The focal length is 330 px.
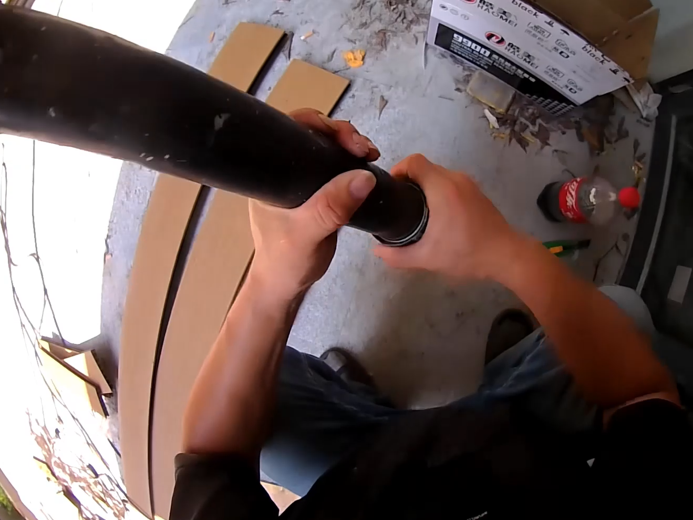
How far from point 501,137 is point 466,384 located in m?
0.59

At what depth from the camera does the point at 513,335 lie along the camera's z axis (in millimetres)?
653

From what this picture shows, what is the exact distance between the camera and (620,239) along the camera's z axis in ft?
1.98

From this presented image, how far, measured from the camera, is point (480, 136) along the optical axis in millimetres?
637

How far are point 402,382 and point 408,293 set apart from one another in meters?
0.22

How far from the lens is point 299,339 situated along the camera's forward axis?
74.7 centimetres

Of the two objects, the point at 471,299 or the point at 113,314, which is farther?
the point at 113,314

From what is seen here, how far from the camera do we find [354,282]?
71.0cm

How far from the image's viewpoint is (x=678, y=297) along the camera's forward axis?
1.326ft

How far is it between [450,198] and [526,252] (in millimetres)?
82

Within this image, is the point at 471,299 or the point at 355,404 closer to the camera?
the point at 355,404

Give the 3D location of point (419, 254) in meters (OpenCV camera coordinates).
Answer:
(0.064, -0.005, 0.281)

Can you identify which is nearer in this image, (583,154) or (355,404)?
(355,404)

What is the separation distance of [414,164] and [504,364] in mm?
499

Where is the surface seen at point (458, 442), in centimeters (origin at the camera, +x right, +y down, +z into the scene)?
(11.1, 19.3, 28.7)

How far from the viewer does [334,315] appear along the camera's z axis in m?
0.73

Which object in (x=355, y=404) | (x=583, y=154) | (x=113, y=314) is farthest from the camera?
(x=113, y=314)

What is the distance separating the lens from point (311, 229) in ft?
0.61

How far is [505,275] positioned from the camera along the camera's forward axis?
0.26 m

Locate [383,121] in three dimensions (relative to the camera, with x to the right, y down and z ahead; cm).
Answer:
(7.2, -30.0, 65.7)

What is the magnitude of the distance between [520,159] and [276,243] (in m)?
0.64

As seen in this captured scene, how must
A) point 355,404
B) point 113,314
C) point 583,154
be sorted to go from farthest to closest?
1. point 113,314
2. point 583,154
3. point 355,404

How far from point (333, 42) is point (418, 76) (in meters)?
0.22
